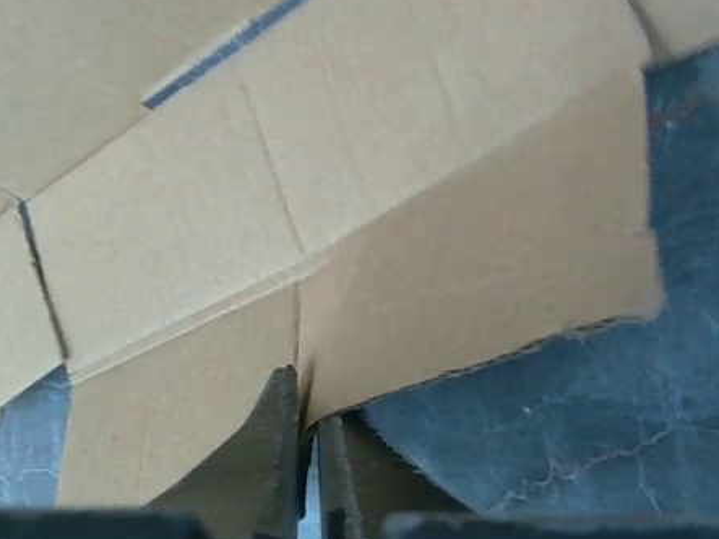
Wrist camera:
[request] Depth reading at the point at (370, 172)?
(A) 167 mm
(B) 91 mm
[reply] A
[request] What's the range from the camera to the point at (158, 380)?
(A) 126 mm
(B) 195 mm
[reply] B
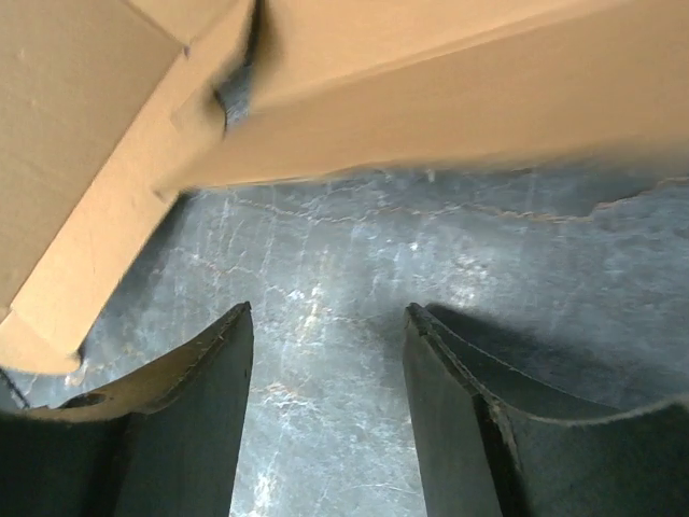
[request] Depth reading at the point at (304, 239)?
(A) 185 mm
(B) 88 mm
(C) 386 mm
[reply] A
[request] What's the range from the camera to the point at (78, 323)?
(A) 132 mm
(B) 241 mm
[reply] B
